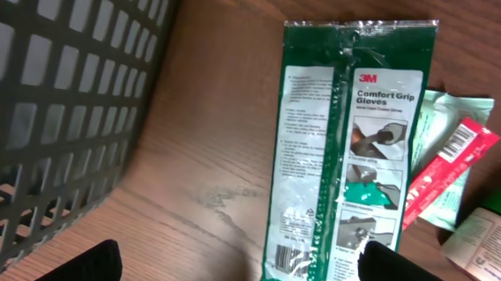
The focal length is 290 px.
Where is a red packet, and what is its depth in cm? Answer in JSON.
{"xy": [447, 168], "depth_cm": 25.9}
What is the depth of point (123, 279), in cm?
37.2
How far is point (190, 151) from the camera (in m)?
0.337
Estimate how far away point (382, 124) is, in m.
0.273
